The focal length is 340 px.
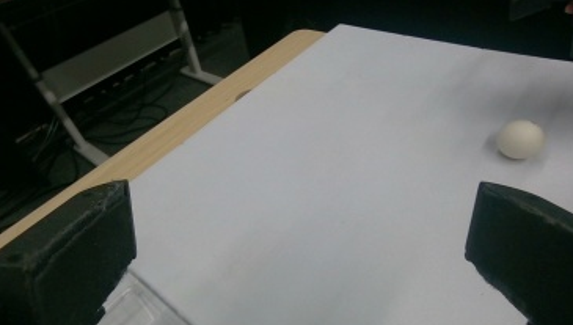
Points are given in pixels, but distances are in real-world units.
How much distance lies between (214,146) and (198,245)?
15.1 cm

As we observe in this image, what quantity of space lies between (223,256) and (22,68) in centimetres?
149.0

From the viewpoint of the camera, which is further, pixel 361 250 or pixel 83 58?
pixel 83 58

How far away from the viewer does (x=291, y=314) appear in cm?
28.0

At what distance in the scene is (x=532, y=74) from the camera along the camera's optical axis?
0.474m

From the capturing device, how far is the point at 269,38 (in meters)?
1.544

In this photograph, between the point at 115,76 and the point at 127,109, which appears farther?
the point at 115,76

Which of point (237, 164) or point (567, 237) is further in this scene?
point (237, 164)

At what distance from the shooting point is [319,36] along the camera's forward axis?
68.0 centimetres

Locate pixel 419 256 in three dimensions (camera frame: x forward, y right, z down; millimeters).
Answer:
(305, 118, 83)

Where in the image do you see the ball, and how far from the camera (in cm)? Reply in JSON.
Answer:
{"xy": [521, 140], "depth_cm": 34.9}

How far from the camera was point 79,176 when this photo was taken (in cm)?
148.7

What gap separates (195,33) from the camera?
229.3 centimetres

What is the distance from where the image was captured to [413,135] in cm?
41.8

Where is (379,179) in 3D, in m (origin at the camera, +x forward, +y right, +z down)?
(0.374, 0.100, 0.019)

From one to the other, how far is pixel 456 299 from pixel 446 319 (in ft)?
0.065

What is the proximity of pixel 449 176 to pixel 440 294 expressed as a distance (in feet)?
0.445

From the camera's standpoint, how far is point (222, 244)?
336 millimetres
